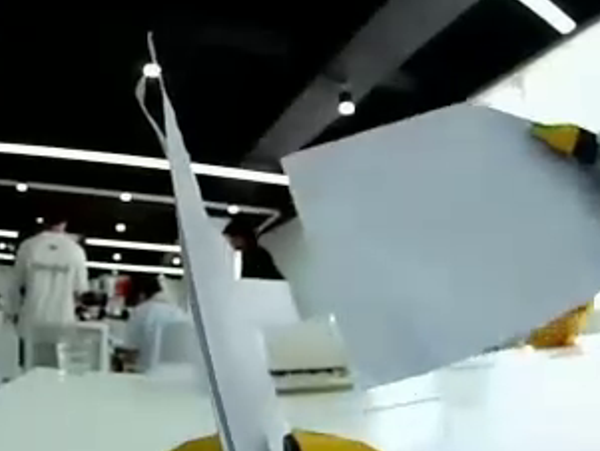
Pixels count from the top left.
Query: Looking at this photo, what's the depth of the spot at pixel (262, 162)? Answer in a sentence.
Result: Along the camera's viewing axis, the spot at pixel (262, 162) is 16 ft out.
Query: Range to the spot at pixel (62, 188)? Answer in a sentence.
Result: Looking through the camera, the spot at pixel (62, 188) is about 16 ft away.
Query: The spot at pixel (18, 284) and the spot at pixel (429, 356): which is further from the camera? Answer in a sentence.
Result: Comparing the spot at pixel (429, 356) and the spot at pixel (18, 284), the more distant object is the spot at pixel (18, 284).
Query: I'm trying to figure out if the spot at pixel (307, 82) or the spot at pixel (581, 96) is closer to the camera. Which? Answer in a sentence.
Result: For the spot at pixel (307, 82) versus the spot at pixel (581, 96), closer to the camera is the spot at pixel (581, 96).
